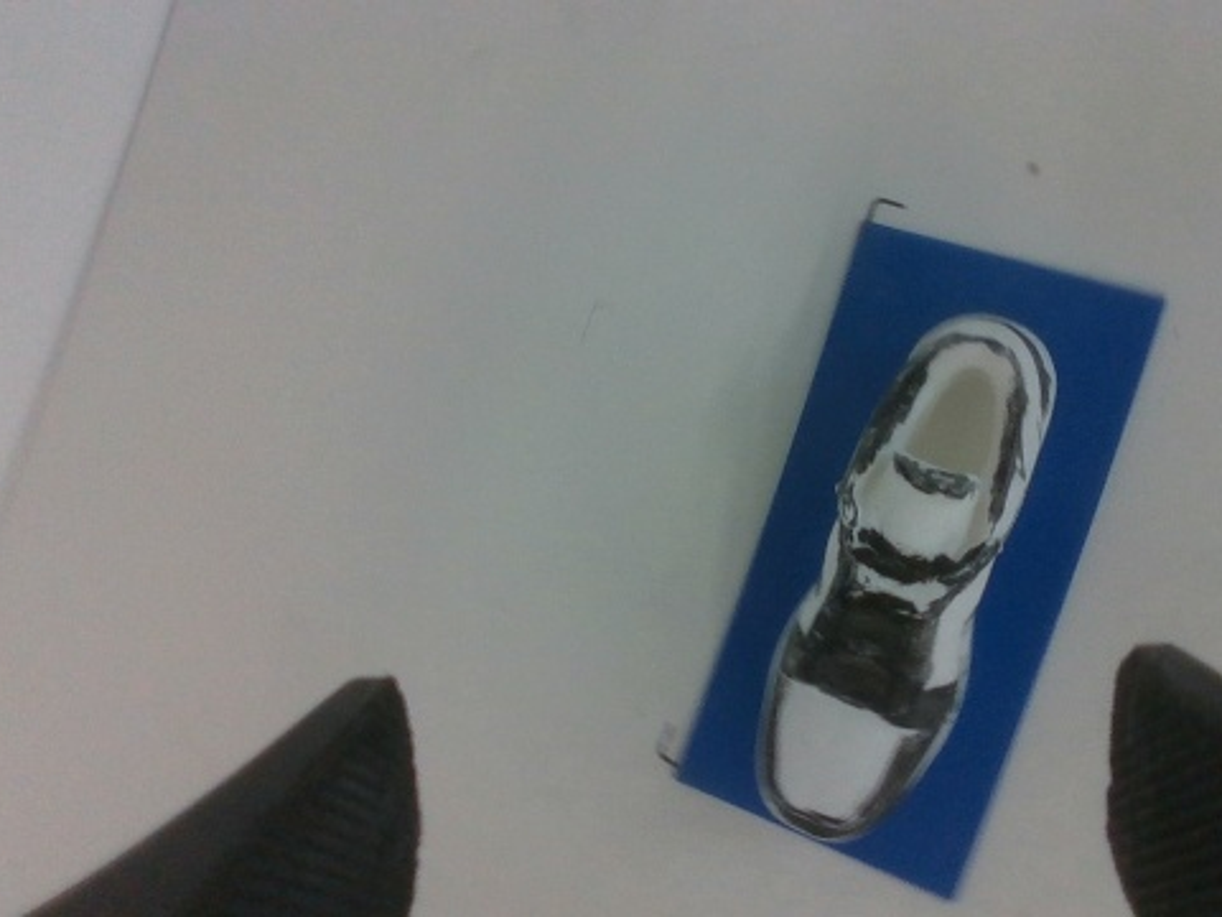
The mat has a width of 3.8 inches.
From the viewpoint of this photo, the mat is 14.0 inches away.
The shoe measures 1.8 inches across.
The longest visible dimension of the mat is 7.6 inches.
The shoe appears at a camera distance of 12.4 inches.
